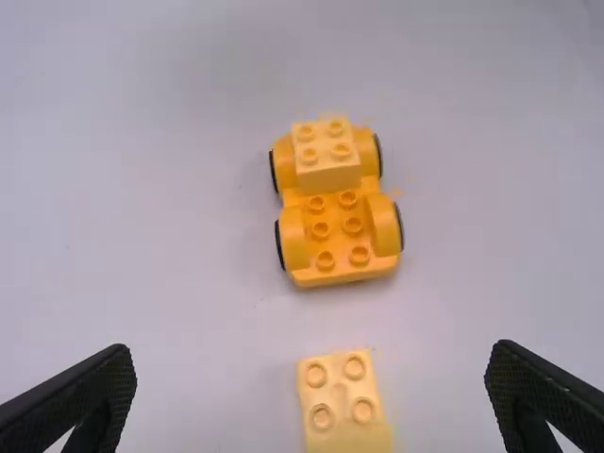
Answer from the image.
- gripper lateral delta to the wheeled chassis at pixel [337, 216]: Right: 0.013 m
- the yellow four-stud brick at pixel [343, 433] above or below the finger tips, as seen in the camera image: Below
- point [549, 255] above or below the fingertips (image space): Above
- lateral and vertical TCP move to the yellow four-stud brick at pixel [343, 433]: Right: 0.012 m; down: 0.057 m
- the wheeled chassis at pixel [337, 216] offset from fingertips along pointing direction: 0.096 m
